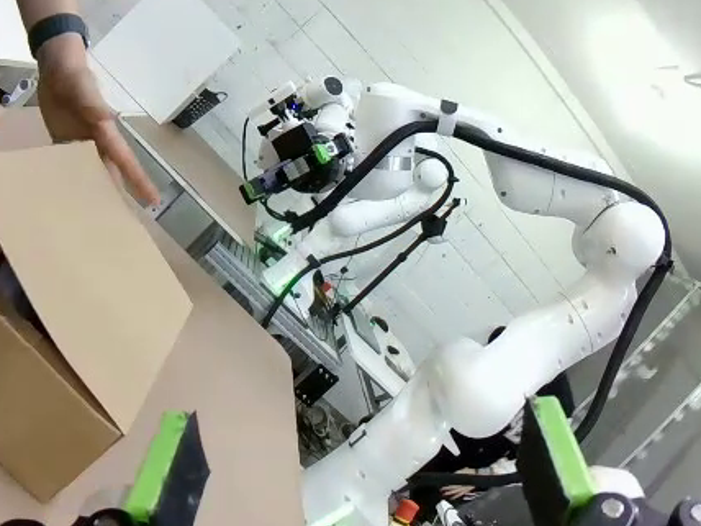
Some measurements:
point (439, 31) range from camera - 3.13 meters
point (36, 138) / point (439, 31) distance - 2.82 meters
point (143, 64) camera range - 1.97 meters
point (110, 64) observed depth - 1.95 meters
